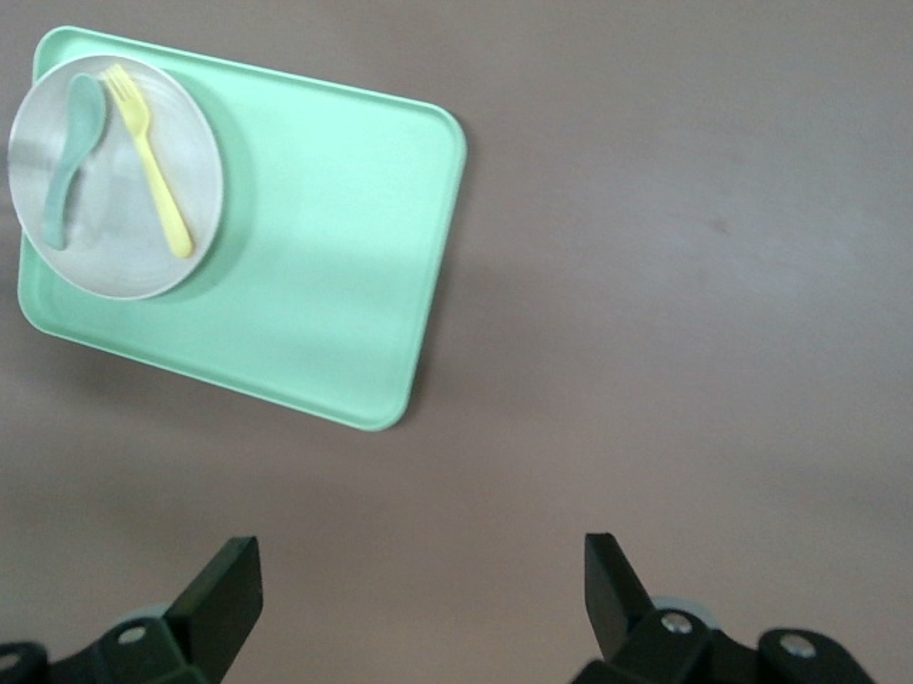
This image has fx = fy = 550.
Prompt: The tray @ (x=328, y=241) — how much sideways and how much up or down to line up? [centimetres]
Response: Left: 9.4 cm, up: 11.0 cm.

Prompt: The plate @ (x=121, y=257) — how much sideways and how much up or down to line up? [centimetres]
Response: Left: 28.3 cm, up: 9.9 cm.

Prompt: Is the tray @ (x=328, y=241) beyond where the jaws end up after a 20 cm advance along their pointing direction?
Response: Yes.

